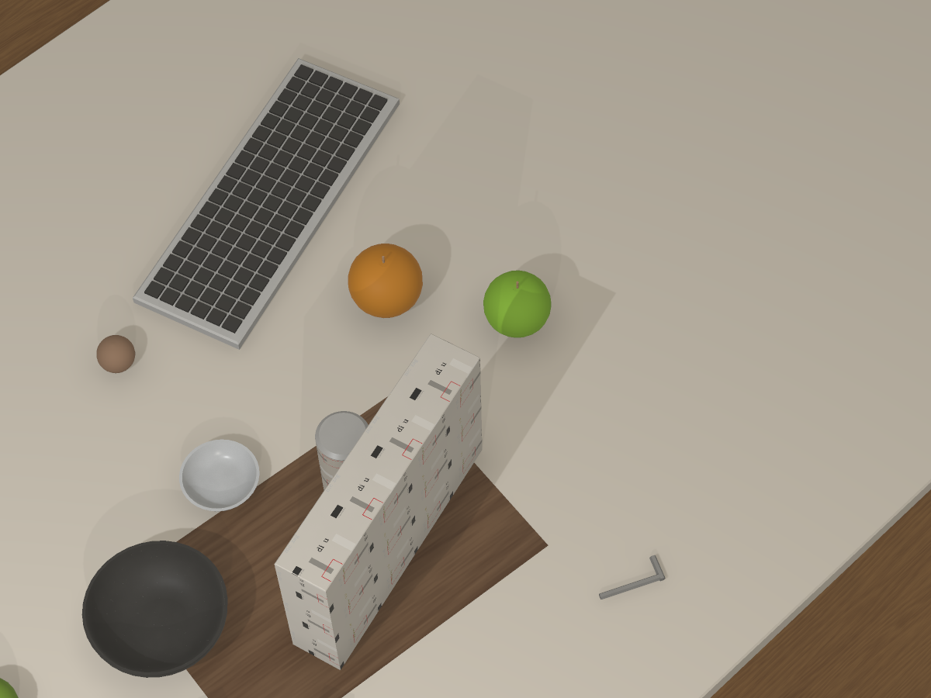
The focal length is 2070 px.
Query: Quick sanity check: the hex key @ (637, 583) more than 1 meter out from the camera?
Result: yes
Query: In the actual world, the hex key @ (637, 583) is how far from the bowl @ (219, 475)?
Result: My estimate is 0.4 meters.
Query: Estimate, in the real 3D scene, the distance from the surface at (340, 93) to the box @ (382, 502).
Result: Roughly 0.6 meters.
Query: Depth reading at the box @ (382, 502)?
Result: 1.9 meters from the camera.
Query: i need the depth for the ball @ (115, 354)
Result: The ball @ (115, 354) sits about 2.1 meters away.
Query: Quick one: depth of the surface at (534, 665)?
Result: Close to 2.0 meters.
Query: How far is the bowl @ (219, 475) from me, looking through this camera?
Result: It's roughly 2.1 meters from the lens.
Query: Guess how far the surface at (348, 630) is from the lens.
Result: 2.0 meters from the camera.
